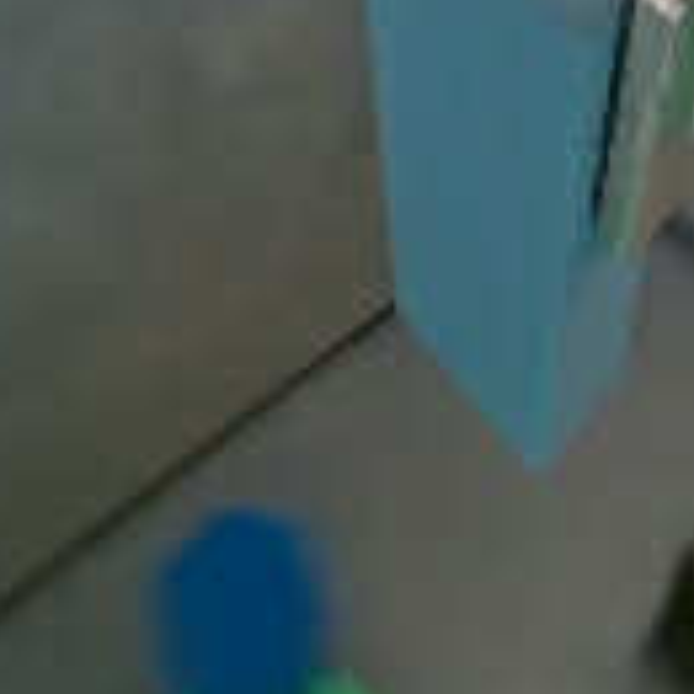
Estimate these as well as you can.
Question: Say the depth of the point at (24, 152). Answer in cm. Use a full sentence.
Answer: The depth of the point at (24, 152) is 41.0 centimetres.

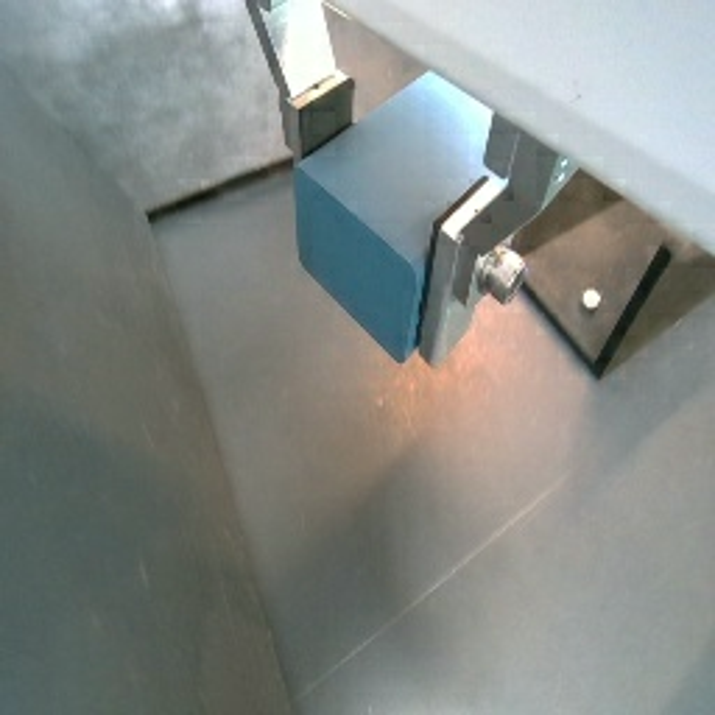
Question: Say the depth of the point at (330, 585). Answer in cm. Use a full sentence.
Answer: The depth of the point at (330, 585) is 19.7 centimetres.

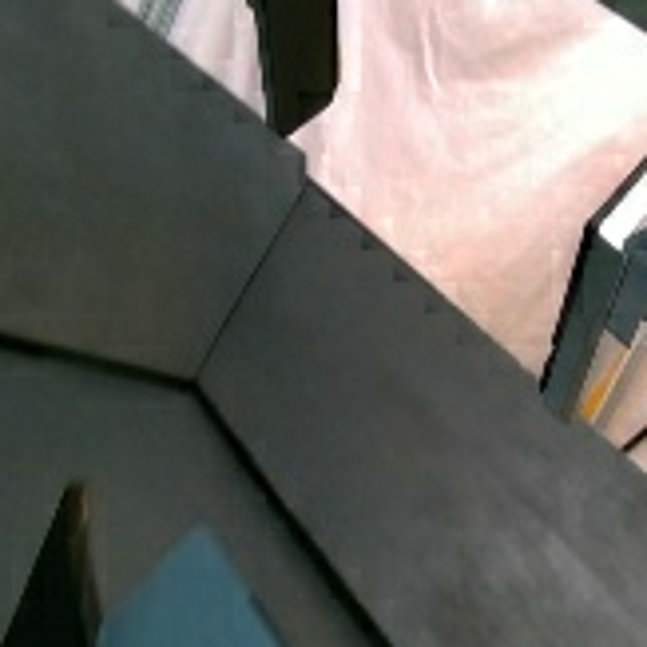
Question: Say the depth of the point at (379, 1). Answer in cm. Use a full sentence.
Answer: The depth of the point at (379, 1) is 76.4 centimetres.

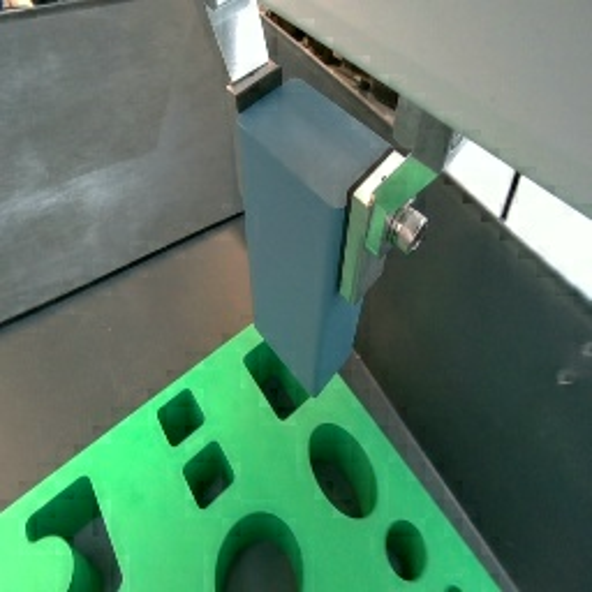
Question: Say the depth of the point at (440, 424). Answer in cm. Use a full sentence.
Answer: The depth of the point at (440, 424) is 29.4 centimetres.

